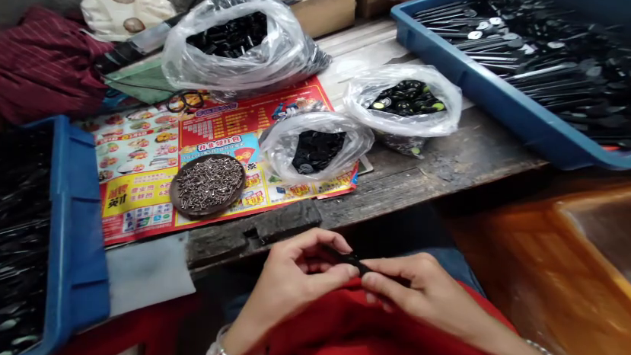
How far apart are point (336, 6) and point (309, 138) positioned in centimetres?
36.1

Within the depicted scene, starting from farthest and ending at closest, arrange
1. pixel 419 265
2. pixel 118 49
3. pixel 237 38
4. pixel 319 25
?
pixel 319 25, pixel 118 49, pixel 237 38, pixel 419 265

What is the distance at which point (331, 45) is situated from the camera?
0.440 m

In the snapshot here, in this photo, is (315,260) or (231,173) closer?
(315,260)

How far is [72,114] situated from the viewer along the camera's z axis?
0.414 m

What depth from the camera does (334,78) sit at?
412 mm

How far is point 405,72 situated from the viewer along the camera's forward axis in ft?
0.980

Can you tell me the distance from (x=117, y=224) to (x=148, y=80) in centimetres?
32.3

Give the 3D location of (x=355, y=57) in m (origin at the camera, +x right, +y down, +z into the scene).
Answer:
(0.082, -0.315, 0.425)

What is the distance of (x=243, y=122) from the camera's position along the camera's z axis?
412 mm

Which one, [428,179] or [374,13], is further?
[374,13]

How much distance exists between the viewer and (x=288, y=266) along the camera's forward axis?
260mm

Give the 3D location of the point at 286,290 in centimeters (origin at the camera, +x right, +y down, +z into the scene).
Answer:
(-2.7, 12.8, 24.6)

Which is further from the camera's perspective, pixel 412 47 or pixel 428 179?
pixel 412 47

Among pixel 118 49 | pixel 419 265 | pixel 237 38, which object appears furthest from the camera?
pixel 118 49

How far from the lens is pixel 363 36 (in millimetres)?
432

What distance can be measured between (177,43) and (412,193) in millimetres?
426

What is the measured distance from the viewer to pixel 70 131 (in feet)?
1.262

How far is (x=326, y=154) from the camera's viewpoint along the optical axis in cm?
35.3

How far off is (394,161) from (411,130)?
74 mm

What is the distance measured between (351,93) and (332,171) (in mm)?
144

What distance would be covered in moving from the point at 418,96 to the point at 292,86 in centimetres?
23.2

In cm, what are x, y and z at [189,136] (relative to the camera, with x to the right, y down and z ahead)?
(-23.2, -9.9, 42.0)
